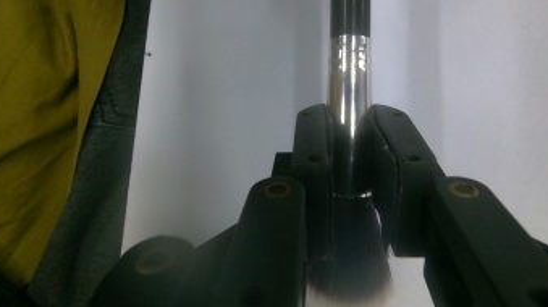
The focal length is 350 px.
(1) Depth reading at the silver ferrule at <349, 52>?
Solution: 8.7 cm
(2) how big is the silver ferrule at <349, 52> lengthwise
Solution: 2.4 cm
